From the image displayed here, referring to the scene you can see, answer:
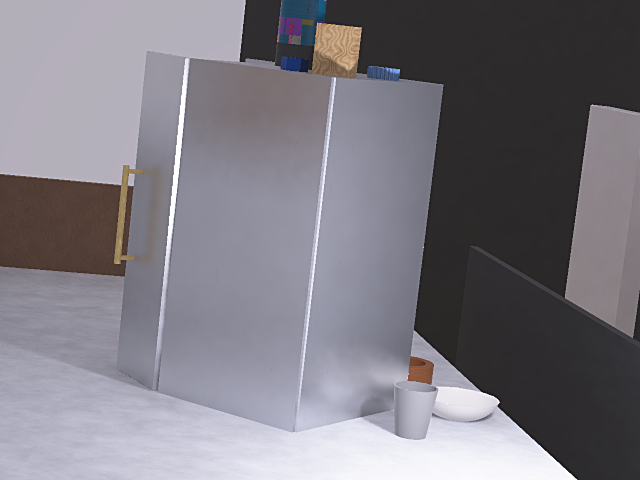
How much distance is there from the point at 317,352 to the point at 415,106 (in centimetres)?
44.3

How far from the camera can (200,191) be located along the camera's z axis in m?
2.601

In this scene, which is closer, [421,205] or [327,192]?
[327,192]

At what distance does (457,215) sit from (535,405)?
3.723 m

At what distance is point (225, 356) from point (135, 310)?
0.235m

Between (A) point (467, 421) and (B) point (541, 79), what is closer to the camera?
(A) point (467, 421)

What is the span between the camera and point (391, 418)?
2676 mm

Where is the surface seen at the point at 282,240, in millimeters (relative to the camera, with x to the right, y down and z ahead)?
(-59, 1, 2507)

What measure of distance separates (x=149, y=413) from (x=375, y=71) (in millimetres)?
662

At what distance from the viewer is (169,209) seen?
2635 mm

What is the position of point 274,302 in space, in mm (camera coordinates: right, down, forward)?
(-72, 99, 2521)

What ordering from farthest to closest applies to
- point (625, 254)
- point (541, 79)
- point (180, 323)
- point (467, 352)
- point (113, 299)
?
point (541, 79) → point (625, 254) → point (467, 352) → point (113, 299) → point (180, 323)

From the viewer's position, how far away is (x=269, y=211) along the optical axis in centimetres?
251.9

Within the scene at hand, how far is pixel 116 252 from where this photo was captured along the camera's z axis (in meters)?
2.731

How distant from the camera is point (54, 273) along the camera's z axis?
12.130 feet

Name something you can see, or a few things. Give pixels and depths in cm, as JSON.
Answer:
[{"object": "block", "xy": [336, 50], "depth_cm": 250.5}, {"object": "bowl", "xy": [463, 404], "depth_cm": 278.6}]

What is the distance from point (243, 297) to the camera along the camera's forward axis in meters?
2.558

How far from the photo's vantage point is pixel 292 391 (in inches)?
98.74
